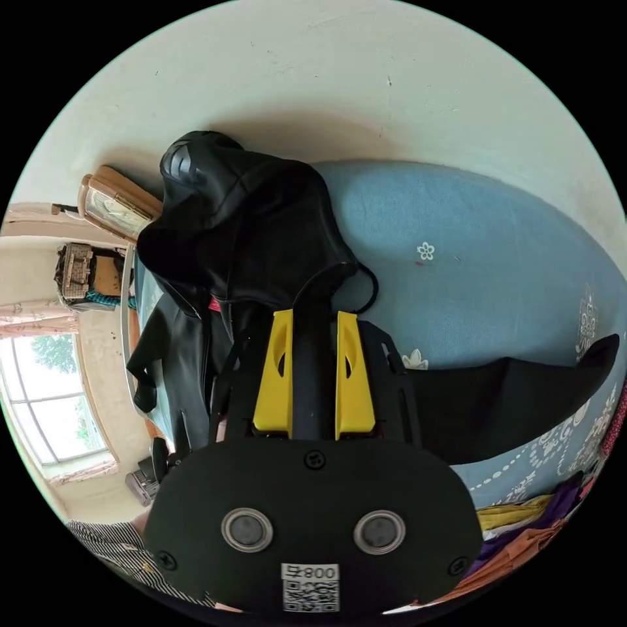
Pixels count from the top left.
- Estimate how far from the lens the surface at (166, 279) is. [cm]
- I'd say 40.3 centimeters.
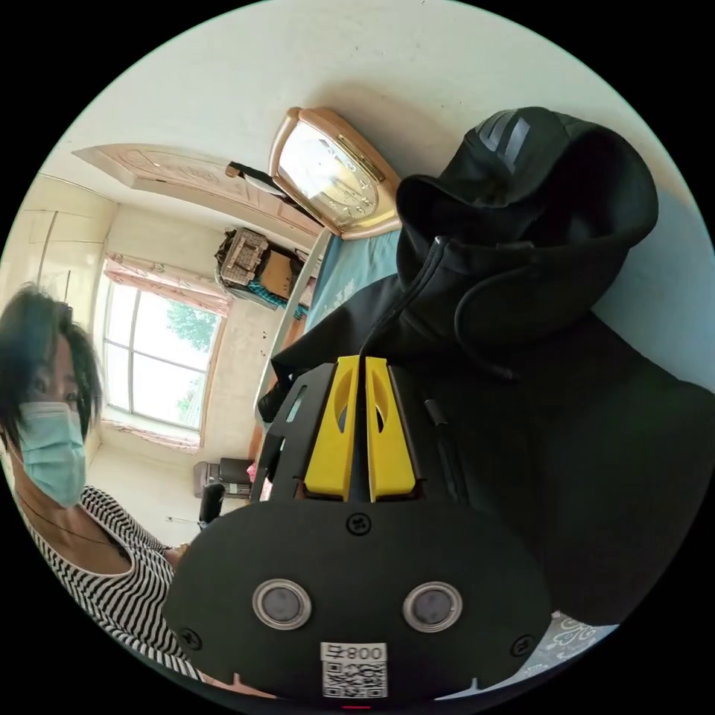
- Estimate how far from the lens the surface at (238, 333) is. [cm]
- I'd say 329.2 centimeters.
